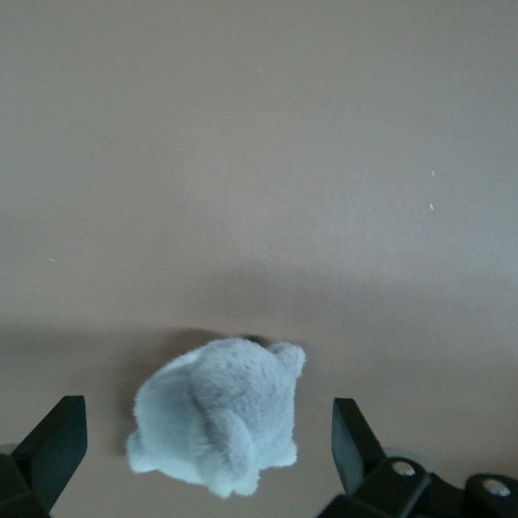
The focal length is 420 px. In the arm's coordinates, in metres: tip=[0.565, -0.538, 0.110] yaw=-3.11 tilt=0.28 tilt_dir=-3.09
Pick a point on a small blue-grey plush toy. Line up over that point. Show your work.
Small blue-grey plush toy: pixel (214, 412)
Where the gripper would land: (185, 372)
Offset right in the picture ≈ 0.010 m
Offset up in the picture ≈ -0.013 m
Picture right, in the arm's axes = (cos(yaw), sin(yaw)) = (cos(-3.11), sin(-3.11)) = (-1.000, -0.032)
Picture up, in the arm's axes = (-sin(yaw), cos(yaw)) = (0.032, -1.000)
Move = offset right * picture right + offset up * picture up = 0.010 * (-1.000, -0.032) + (-0.013) * (0.032, -1.000) = (-0.010, 0.013) m
Goal = tip + move = (0.565, -0.538) + (-0.010, 0.013) = (0.555, -0.525) m
Length of the move = sqrt((-0.010)^2 + 0.013^2) = 0.016 m
Lined up before the move (within 0.02 m)? 0.016 < 0.02, so yes
